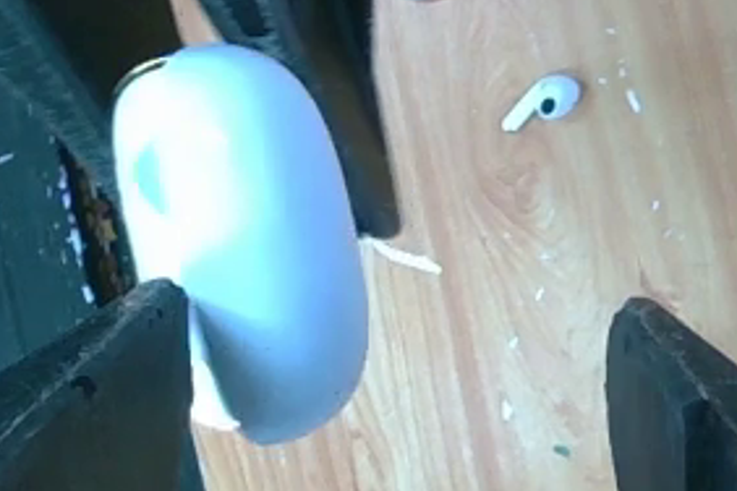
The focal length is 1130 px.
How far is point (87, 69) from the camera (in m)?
0.163
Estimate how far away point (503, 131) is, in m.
0.422
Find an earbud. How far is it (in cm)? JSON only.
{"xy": [547, 103], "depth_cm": 41.0}
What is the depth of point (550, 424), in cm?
42.1
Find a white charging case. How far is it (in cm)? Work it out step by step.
Location: (226, 155)
Edges: (195, 49), (292, 437)
Size in the image = sqrt((292 - 195)^2 + (437 - 49)^2) = 400 px
Real size: about 5.3 cm
Distance = focal length * real size / size in the image = 1130 * 5.3 / 400 = 15.0 cm
